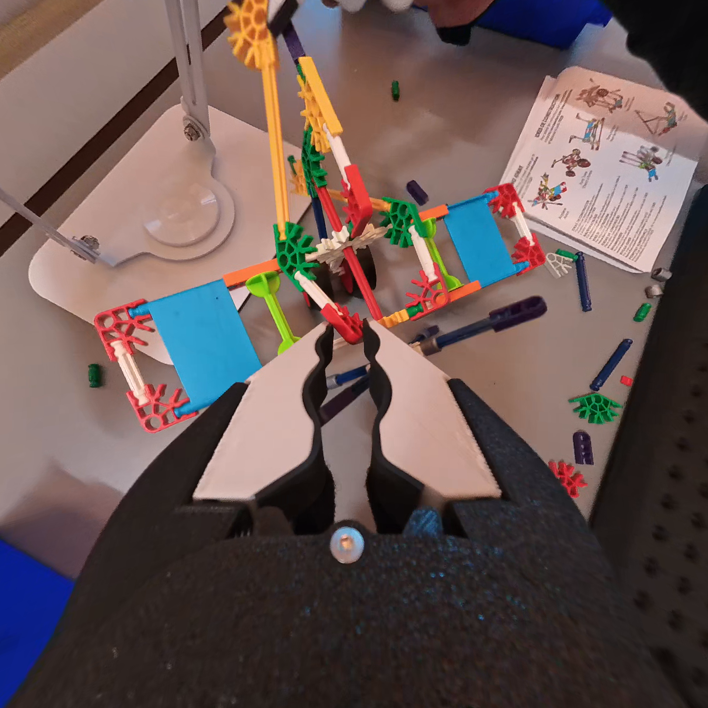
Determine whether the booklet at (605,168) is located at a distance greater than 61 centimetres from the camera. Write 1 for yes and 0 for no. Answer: 0
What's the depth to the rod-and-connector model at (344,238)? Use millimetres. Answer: About 156 millimetres.
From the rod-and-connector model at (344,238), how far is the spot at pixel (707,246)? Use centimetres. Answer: About 32.4 centimetres.
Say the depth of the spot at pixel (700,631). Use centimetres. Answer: About 18.4 centimetres.
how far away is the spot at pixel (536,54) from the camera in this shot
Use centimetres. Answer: About 32.4 centimetres.
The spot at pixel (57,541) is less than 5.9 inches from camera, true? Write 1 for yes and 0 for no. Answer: 0
